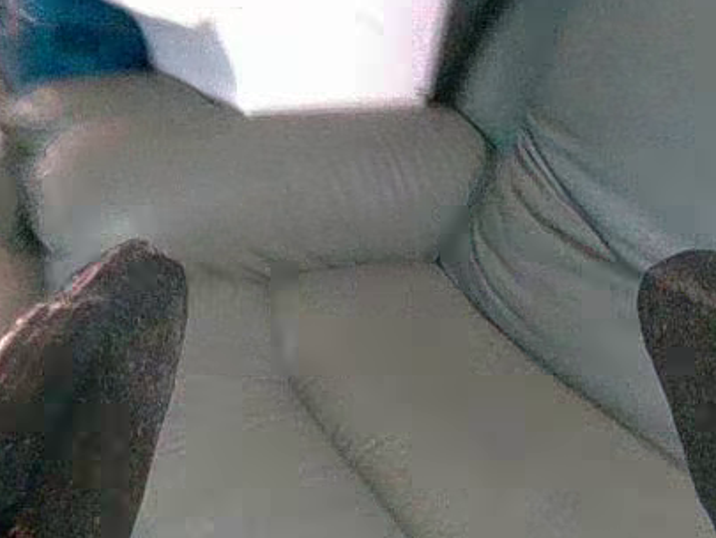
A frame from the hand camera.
Can you tell how far point (x=352, y=55) is from the camera?
(A) 2092 millimetres (B) 1375 millimetres (C) 904 millimetres
(C)
Checking: how far is point (x=547, y=25) from point (x=329, y=354)?
(A) 495 millimetres (B) 70 millimetres (C) 257 millimetres (D) 134 millimetres
(A)
From point (x=527, y=351), how far is point (x=396, y=528)?
(A) 686 millimetres (B) 438 millimetres (C) 1075 millimetres (D) 279 millimetres
(D)
Of point (x=396, y=528) and point (x=310, y=243), which sits deeper in the scene?
(A) point (x=396, y=528) (B) point (x=310, y=243)
(B)
Now determine: point (x=167, y=508) or point (x=547, y=25), which is farther from the camera?
(A) point (x=547, y=25) (B) point (x=167, y=508)
(A)
Need depth of point (x=329, y=354) from the camera.
(A) 3193 millimetres (B) 1514 millimetres (C) 718 millimetres
(C)
What's the as-the-crow-flies distance from point (x=310, y=243) to point (x=352, y=55)?
(A) 655 millimetres (B) 412 millimetres (C) 259 millimetres (D) 163 millimetres
(C)
